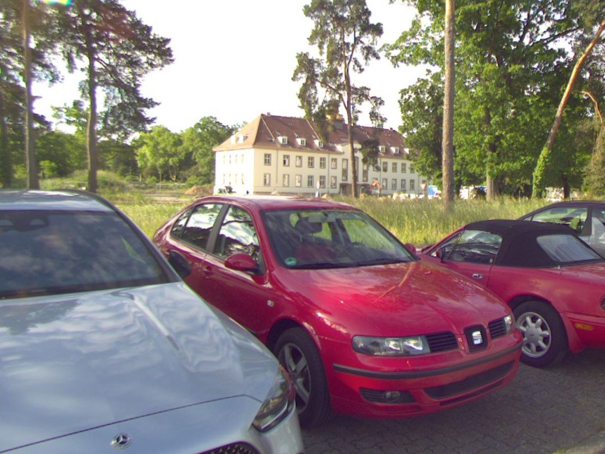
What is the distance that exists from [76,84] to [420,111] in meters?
42.9

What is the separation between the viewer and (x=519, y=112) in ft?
152

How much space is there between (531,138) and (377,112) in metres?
17.4

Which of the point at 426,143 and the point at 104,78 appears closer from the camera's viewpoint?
the point at 104,78

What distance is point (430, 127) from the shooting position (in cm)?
6989

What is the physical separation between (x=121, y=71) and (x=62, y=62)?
7.73 m

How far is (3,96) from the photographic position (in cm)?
4965

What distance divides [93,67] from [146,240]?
42.0 metres

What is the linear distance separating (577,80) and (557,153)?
227 inches

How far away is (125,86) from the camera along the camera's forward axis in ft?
151

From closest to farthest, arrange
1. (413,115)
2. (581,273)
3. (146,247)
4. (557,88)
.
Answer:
(146,247)
(581,273)
(557,88)
(413,115)

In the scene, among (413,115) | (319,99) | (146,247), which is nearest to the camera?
(146,247)

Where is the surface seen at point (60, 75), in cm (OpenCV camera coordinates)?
(-1863, -1152, 4593)

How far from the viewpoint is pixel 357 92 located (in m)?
56.1

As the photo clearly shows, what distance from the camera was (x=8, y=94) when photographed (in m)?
46.8

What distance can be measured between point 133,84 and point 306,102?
1625 centimetres

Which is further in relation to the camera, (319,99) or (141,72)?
(319,99)

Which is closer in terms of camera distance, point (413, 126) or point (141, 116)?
point (141, 116)

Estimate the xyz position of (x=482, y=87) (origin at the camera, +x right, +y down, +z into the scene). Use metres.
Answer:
(13.88, -10.30, 40.98)

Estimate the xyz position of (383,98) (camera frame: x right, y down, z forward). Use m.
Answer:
(8.46, -12.66, 56.17)

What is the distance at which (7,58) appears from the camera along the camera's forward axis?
4938 cm

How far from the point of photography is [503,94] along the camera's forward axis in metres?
43.5

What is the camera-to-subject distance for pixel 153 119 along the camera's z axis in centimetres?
4608
